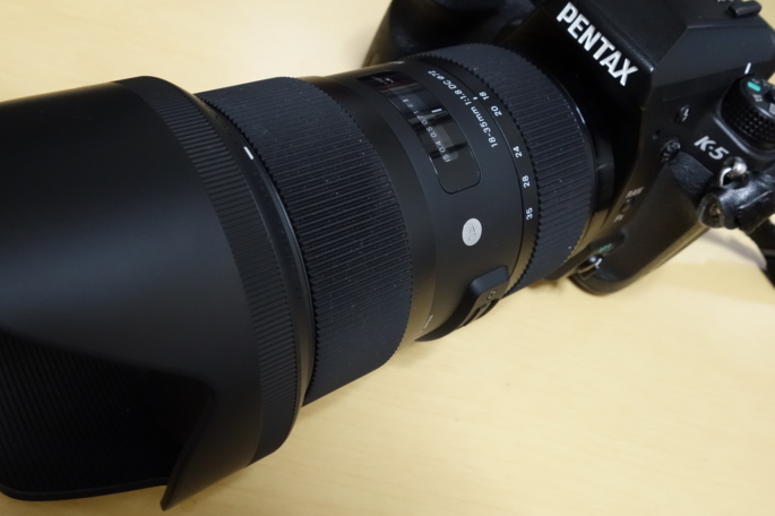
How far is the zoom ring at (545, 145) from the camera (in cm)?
21.4
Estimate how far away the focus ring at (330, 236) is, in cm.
17.3
